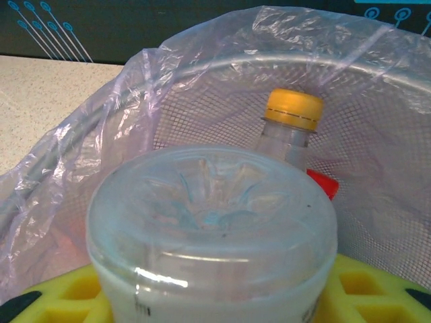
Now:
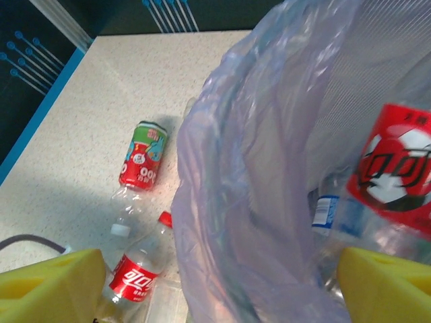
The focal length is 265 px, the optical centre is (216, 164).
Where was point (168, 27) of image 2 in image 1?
[57, 54]
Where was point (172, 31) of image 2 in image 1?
[62, 58]
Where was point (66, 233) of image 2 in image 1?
out of view
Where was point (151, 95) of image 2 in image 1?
[33, 135]
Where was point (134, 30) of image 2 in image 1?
[15, 51]
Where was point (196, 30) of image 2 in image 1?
[90, 61]
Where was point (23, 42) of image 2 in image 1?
out of view
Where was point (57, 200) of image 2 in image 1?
out of view
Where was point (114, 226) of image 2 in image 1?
out of view
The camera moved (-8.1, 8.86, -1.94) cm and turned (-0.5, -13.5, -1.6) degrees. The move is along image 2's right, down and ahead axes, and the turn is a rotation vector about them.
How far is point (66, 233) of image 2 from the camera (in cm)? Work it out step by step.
In image 1: out of view, so can't triangulate
Depth ~ 51.8 cm
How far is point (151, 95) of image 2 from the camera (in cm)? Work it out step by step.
In image 1: (33, 135)
Lens distortion: small
With the camera's turn undone = (33, 135) rotated by (0.5, 13.5, 1.6) degrees = (114, 133)
Parallax in y = 133 - 95 = 38 px
Pixels from centre = 133 - 164 = -31 px
Depth = (focal length * move down - pixels from centre * move ahead) / parallax = (265 * 8.86 - (-31) * (-1.94)) / 38 = (2347.9 - 60.14) / 38 = 2287.76 / 38 = 60.2 cm
